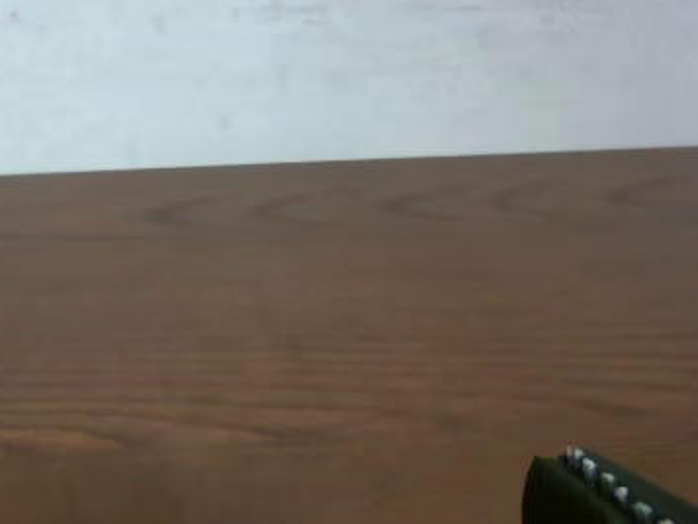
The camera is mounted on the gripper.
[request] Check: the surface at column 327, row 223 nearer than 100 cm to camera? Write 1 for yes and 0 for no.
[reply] 1
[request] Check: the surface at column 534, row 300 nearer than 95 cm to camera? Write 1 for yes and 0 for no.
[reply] 1
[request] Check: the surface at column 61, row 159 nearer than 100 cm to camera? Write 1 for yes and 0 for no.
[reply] 1
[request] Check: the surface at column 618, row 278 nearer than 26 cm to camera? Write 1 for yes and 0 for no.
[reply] 0
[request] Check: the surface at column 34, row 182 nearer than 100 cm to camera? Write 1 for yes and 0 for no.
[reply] 1
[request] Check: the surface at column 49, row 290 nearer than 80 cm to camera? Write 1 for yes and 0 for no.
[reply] 1
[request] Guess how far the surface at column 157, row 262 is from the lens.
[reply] 44.8 cm
